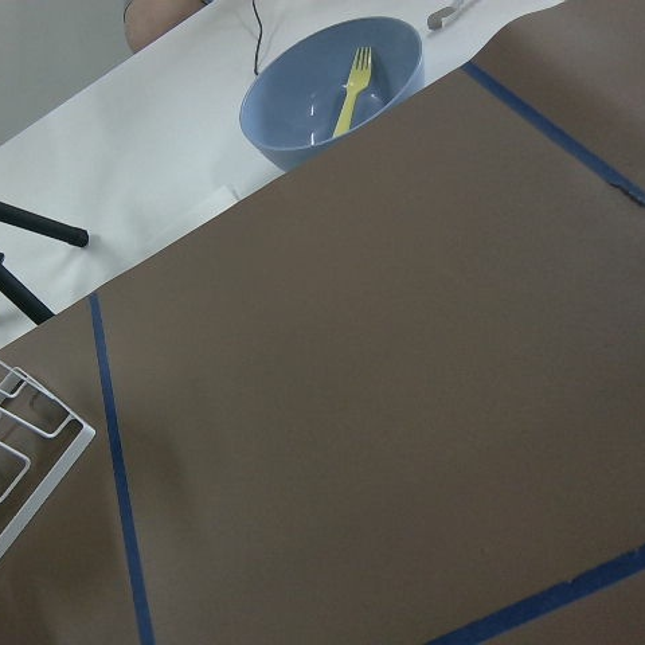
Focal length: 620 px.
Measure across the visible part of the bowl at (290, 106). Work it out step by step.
Physical size ≈ 19.2 cm
Edge pixels: (247, 136), (415, 30)
Size in pixels = √((415 − 247)² + (136 − 30)²) = 199 px
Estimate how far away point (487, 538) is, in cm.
32.8
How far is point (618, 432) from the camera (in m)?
0.33
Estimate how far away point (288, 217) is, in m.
0.53
